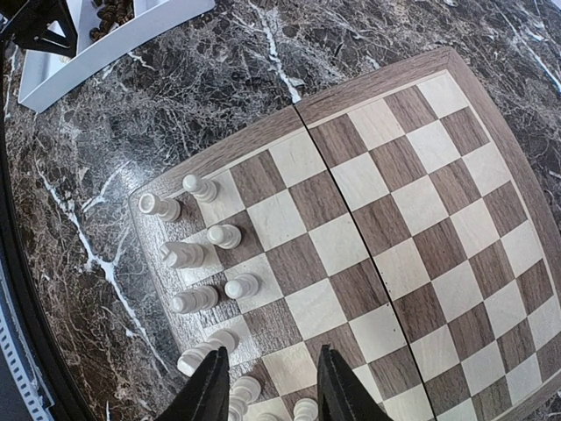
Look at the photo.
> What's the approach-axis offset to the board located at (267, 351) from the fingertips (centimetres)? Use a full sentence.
Only counting the approach direction, the board located at (267, 351) is forward of the fingertip plane by 6.0 cm.
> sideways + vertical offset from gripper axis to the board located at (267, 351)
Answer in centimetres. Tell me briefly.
Move the gripper 0.4 cm left and 6.9 cm down.
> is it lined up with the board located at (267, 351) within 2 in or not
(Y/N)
N
